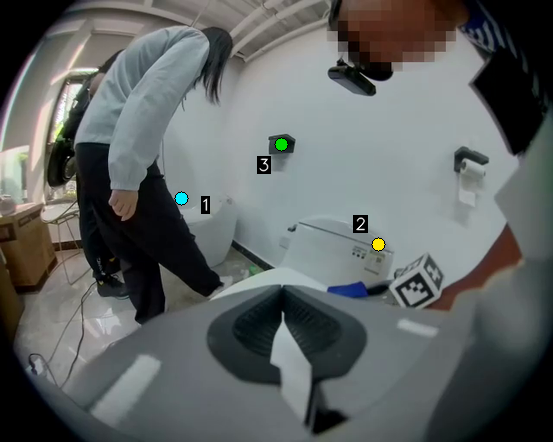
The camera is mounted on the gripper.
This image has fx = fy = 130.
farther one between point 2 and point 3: point 3
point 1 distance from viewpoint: 129.8cm
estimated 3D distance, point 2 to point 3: 80.7cm
